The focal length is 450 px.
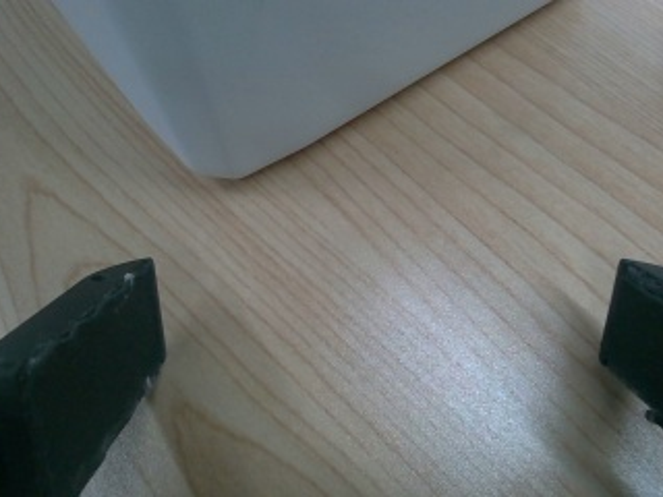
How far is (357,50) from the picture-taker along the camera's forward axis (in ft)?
0.31

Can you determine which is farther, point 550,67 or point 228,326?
point 550,67

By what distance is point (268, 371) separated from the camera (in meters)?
0.10

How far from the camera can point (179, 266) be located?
0.359 feet

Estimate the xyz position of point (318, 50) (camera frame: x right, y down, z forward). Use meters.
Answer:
(-0.003, -0.038, 0.087)

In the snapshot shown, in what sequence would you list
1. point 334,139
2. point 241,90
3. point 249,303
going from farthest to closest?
point 334,139
point 249,303
point 241,90

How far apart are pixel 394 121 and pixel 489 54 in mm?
41

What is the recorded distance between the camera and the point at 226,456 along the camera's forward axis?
0.09m

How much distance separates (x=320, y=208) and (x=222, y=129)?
0.04 meters

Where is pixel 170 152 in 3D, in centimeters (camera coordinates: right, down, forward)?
(-4.4, -2.6, 12.4)

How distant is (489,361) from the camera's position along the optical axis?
0.10 meters

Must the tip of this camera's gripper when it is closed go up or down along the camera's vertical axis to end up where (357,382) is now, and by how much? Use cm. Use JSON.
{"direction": "down", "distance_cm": 2.2}

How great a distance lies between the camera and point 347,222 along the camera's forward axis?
0.372 ft

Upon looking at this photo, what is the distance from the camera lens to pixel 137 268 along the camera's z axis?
78 mm

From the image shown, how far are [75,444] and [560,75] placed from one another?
149 millimetres

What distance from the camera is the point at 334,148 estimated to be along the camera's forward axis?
0.12m

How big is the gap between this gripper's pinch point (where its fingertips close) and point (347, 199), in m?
0.02

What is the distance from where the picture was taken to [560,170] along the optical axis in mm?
119

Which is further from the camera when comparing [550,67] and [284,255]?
[550,67]

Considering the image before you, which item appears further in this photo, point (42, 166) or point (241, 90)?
point (42, 166)

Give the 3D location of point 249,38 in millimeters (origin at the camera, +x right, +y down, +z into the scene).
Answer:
(-14, -36, 76)

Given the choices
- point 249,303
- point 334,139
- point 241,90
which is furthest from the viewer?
point 334,139

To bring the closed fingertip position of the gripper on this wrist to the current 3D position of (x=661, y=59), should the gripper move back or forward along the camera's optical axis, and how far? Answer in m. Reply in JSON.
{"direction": "forward", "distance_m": 0.024}

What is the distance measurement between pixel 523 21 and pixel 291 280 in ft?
0.38

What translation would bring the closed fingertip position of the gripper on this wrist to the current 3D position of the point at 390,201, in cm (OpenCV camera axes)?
(0.4, -1.8, 0.4)

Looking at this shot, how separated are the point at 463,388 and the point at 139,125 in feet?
0.36

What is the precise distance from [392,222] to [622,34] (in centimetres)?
10.3
